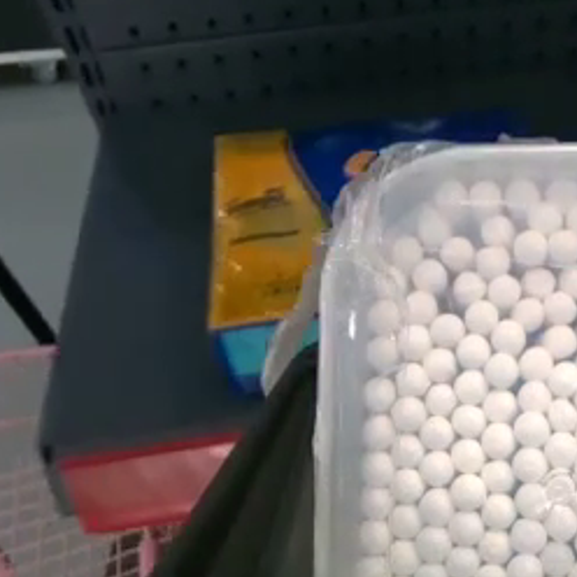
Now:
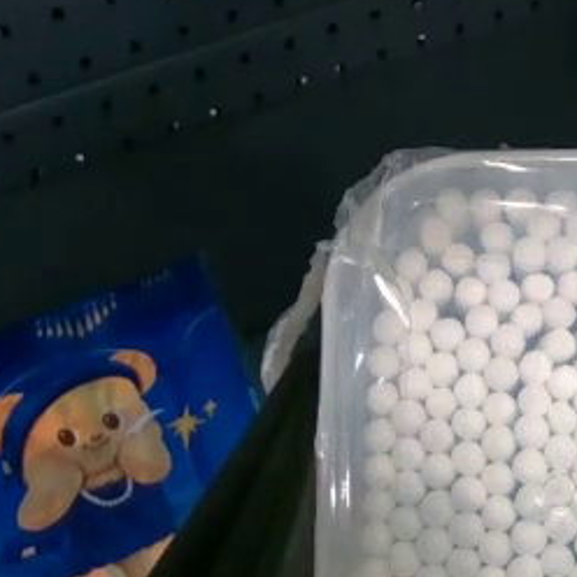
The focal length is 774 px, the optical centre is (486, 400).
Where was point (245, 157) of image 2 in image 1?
[522, 93]
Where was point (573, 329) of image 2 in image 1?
moved
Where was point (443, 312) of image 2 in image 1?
moved
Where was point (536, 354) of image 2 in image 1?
moved
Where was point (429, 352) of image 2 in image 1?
moved
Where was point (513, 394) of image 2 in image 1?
moved
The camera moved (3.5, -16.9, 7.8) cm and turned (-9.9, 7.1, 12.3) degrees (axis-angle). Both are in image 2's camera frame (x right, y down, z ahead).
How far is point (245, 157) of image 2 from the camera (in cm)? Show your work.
Same point in image 1: (522, 93)
Lens distortion: small
With the camera's turn undone = (522, 93) rotated by (9.9, -7.1, -12.3) degrees = (337, -67)
Disparity in y = -67 - 157 = -224 px
Pixels from centre = -67 - 400 = -467 px
Depth = (focal length × move down - pixels from centre × move ahead) / disparity = (774 × (-16.9) - (-467) × 7.8) / (-224) = (-13080.6 - (-3642.6)) / (-224) = -9438 / (-224) = 42.1 cm
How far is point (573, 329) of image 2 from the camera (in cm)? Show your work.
Same point in image 1: it moved, so can't triangulate
Depth by eye ≈ 11.4 cm
